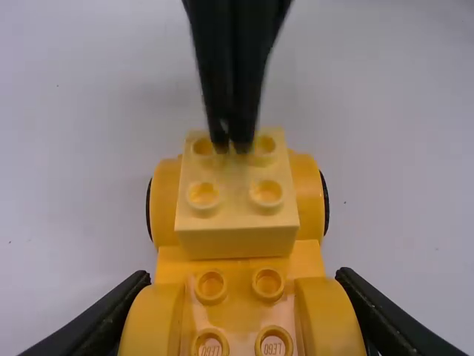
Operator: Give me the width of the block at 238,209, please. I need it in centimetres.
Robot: ~3.2 centimetres
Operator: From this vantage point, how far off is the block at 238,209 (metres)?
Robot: ~0.076 metres
